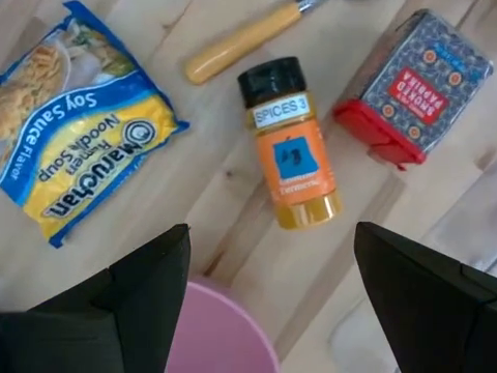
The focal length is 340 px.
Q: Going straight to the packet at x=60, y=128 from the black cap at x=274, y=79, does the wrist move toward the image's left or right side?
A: left
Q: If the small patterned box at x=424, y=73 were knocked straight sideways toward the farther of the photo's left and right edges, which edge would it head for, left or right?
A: left
